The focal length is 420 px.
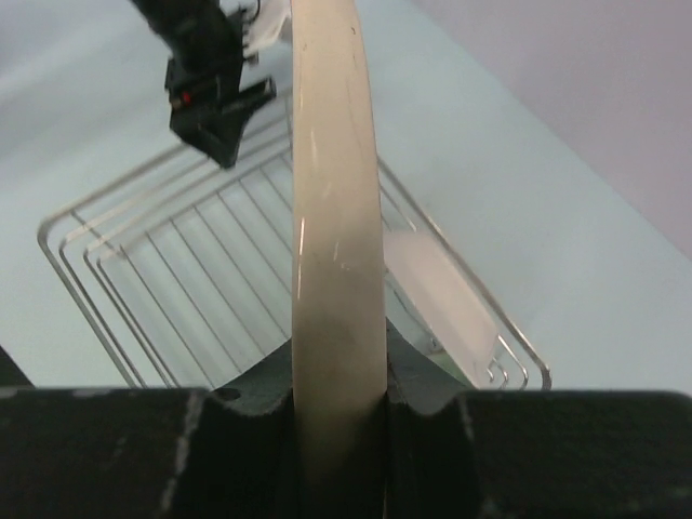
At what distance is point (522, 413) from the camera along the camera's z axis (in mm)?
33

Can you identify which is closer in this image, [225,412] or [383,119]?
[225,412]

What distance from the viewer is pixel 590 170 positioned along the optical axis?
0.60 m

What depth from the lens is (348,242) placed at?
0.08 meters

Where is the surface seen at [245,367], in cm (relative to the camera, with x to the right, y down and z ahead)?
(-11.5, 11.5, 46.3)

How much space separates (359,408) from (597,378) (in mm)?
547

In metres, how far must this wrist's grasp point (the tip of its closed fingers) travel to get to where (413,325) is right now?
0.37

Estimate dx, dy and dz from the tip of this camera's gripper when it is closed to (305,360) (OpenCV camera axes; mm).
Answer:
(-7, 1, -73)

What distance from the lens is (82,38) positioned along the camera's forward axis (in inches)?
21.63

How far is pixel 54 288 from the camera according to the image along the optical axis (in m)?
0.46

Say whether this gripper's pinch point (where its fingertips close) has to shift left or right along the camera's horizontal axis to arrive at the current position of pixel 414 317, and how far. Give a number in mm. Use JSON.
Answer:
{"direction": "right", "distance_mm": 77}

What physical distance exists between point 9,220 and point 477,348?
554 millimetres

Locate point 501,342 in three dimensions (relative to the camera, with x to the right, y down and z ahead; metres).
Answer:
(0.180, 0.095, 0.504)

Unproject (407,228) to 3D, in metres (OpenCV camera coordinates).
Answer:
(0.071, -0.043, 0.537)

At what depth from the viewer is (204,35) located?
0.35 m

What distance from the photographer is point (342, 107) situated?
0.283ft

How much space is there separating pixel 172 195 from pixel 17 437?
0.52m

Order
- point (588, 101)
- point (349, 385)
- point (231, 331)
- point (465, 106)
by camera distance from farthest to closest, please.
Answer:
1. point (465, 106)
2. point (588, 101)
3. point (231, 331)
4. point (349, 385)

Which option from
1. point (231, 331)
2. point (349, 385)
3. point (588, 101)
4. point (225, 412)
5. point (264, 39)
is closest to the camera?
point (225, 412)

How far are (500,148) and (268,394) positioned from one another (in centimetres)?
59.2

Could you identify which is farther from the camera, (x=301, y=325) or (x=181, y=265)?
(x=181, y=265)

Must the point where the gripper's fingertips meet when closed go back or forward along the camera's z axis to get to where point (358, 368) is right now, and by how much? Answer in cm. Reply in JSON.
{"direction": "back", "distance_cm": 7.3}

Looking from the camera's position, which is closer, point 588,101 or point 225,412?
point 225,412

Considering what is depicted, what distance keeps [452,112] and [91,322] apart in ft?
1.73

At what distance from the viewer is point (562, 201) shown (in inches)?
22.83

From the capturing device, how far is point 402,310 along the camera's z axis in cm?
50.6

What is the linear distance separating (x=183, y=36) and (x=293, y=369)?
359 mm
